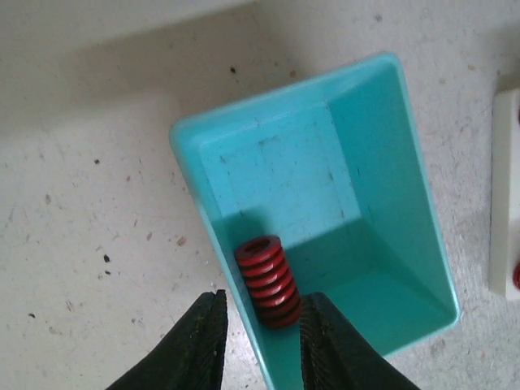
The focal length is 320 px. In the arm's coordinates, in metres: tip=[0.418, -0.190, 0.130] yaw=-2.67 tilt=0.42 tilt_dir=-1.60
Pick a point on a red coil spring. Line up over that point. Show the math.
Red coil spring: at (261, 257)
Going straight down, the gripper lands at: (233, 236)
Offset right in the image ≈ 0.013 m
Offset up in the image ≈ -0.008 m
Image right, in the arm's axes = (cos(yaw), sin(yaw)) = (cos(-2.67), sin(-2.67)) = (-0.891, -0.454)
Image up, in the arm's axes = (-sin(yaw), cos(yaw)) = (0.454, -0.891)
Move = offset right × image right + offset up × image up = 0.013 × (-0.891, -0.454) + (-0.008) × (0.454, -0.891) = (-0.015, 0.001) m
New position = tip + move = (0.418, -0.190) + (-0.015, 0.001) = (0.403, -0.189) m
Distance to move = √((-0.015)² + 0.001²) = 0.015 m
Lined up already (within 0.02 m)? 0.015 < 0.02, so yes
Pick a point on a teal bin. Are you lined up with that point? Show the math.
Teal bin: at (311, 162)
Going straight down, the gripper lands at: (233, 236)
Offset right in the image ≈ 0.053 m
Offset up in the image ≈ 0.047 m
Image right, in the arm's axes = (cos(yaw), sin(yaw)) = (cos(-2.67), sin(-2.67)) = (-0.891, -0.454)
Image up, in the arm's axes = (-sin(yaw), cos(yaw)) = (0.454, -0.891)
Move = offset right × image right + offset up × image up = 0.053 × (-0.891, -0.454) + 0.047 × (0.454, -0.891) = (-0.026, -0.066) m
New position = tip + move = (0.418, -0.190) + (-0.026, -0.066) = (0.392, -0.256) m
Distance to move = √((-0.026)² + (-0.066)²) = 0.071 m
Lined up (within 0.02 m)? 0.071 ≥ 0.02, so no
